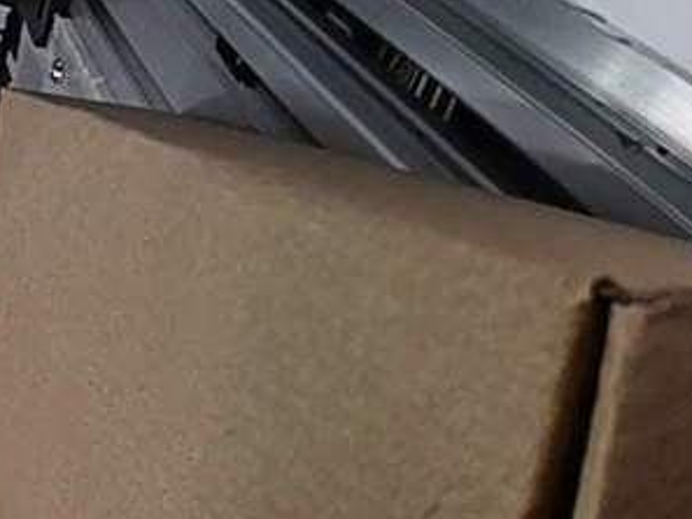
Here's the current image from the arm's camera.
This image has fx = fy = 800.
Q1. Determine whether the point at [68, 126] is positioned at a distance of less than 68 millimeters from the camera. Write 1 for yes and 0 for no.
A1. 0

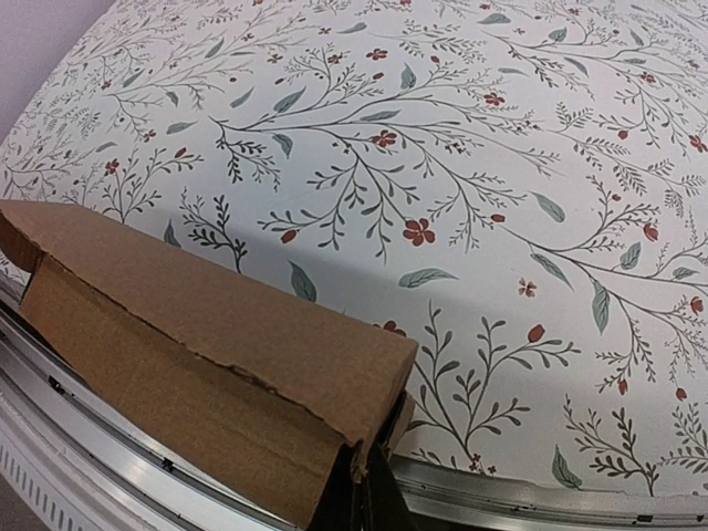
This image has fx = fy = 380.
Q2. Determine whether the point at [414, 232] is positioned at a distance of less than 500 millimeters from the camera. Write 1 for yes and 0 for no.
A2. 1

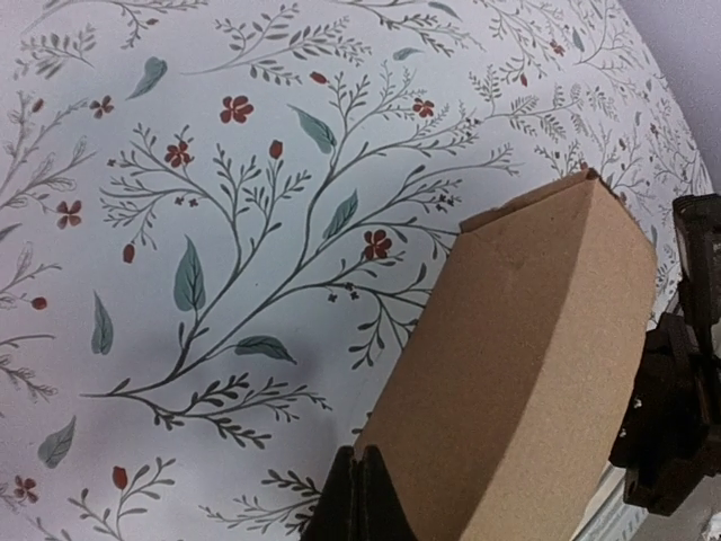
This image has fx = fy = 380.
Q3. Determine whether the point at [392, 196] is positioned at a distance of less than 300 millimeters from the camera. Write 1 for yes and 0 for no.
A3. 1

